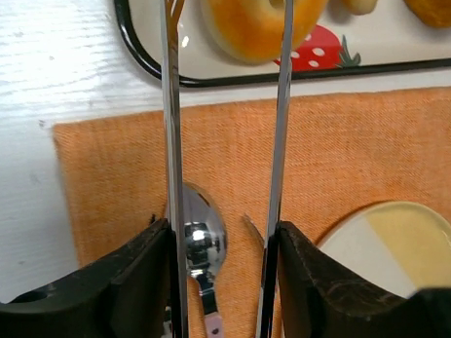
Centering the tool tip on the plate near (397, 244) calls for a sideways translation of 148 mm to the right.
To center on the placemat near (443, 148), the arm must translate right.
The distance from the fingertips to the strawberry-print tray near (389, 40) is 250 mm.
The along-axis distance from the fingertips to the plate near (397, 244) works out to 94 mm.
